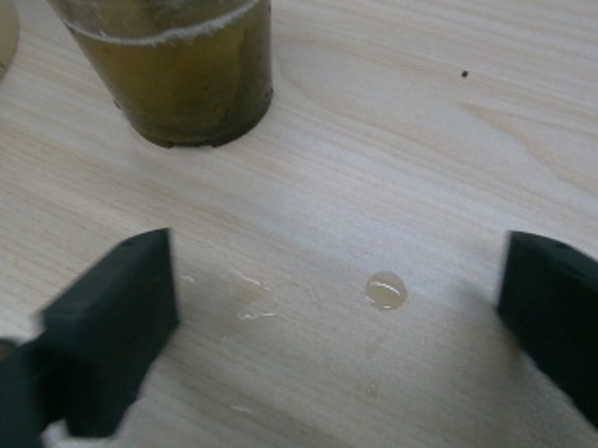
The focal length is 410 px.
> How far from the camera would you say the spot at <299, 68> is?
Around 144 mm.
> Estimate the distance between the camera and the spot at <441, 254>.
Around 108 mm.
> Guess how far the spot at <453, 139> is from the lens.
Around 128 mm.
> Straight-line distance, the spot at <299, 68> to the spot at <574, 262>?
Around 107 mm.
